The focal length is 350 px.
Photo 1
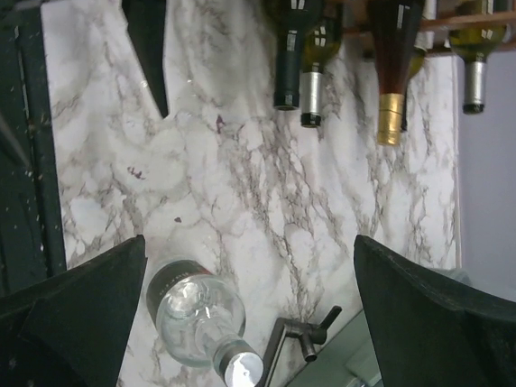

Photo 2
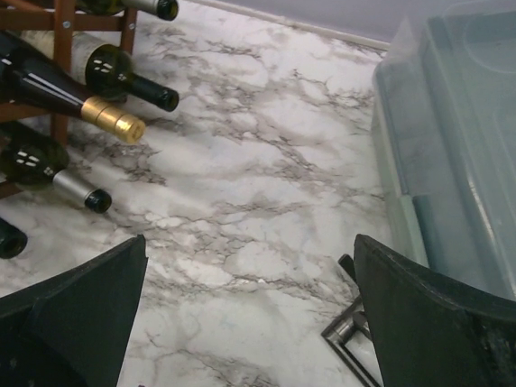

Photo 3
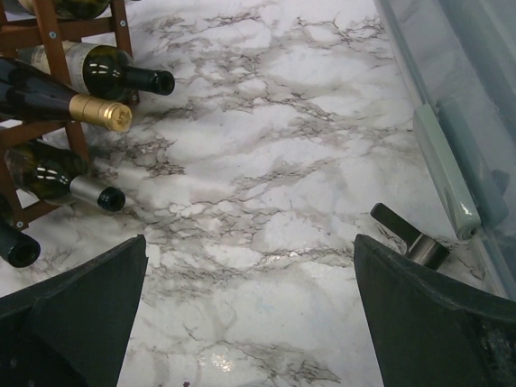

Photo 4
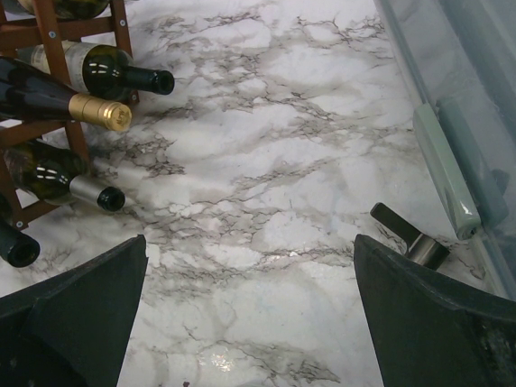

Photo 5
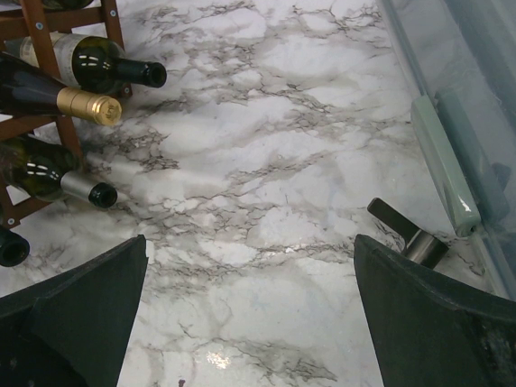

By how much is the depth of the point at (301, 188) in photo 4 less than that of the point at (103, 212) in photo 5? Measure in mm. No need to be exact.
100 millimeters

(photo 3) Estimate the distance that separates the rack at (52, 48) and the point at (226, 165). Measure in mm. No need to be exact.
255 millimeters

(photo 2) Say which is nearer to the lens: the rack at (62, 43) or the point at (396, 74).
the point at (396, 74)

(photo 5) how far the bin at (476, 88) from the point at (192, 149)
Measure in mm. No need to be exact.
355 millimeters

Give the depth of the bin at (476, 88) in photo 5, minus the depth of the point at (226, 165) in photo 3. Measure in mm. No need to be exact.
-281 millimeters

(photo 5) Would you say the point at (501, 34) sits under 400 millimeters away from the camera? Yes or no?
yes

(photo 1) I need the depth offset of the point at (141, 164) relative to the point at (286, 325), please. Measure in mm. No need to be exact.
-73 millimeters

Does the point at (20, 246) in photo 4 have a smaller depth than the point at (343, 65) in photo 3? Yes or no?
yes

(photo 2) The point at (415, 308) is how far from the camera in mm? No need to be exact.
87 millimeters

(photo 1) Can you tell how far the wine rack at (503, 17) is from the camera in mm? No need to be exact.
438 millimeters

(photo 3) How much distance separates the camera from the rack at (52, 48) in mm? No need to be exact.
433 millimeters

